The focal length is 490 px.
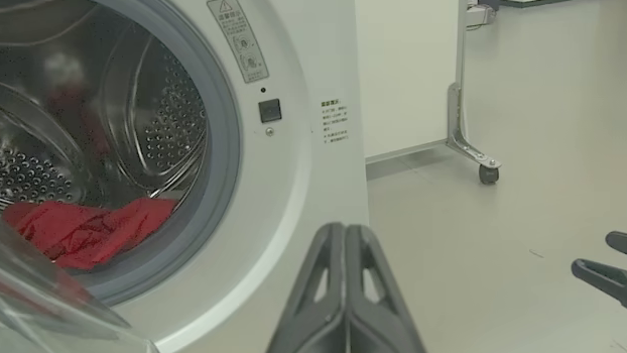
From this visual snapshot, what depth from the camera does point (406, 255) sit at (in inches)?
42.19

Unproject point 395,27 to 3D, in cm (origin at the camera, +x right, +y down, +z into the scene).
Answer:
(19.5, -34.8, 114.2)

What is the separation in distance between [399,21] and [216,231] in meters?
0.804

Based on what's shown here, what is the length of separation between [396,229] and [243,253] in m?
0.691

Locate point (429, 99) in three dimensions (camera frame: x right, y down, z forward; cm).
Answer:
(30.6, -20.1, 126.7)

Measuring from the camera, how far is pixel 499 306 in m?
0.940

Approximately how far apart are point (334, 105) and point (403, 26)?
744 millimetres

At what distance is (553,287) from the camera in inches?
39.08

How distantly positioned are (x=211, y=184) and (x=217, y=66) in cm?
11.9

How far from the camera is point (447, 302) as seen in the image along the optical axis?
945 millimetres

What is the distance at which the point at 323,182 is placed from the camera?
0.522 metres

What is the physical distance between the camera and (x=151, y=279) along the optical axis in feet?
1.681

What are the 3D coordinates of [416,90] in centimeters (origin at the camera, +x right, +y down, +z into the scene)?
(26.6, -22.0, 124.2)

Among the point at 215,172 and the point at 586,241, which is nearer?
the point at 215,172

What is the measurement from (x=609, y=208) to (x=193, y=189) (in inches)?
45.53

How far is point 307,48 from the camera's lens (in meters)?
0.456

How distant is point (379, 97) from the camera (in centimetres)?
121.0

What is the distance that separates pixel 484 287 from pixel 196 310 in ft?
2.160

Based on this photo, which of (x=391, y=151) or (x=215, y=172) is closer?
(x=215, y=172)

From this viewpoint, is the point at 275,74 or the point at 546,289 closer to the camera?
the point at 275,74

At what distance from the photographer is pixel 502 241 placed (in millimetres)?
1133
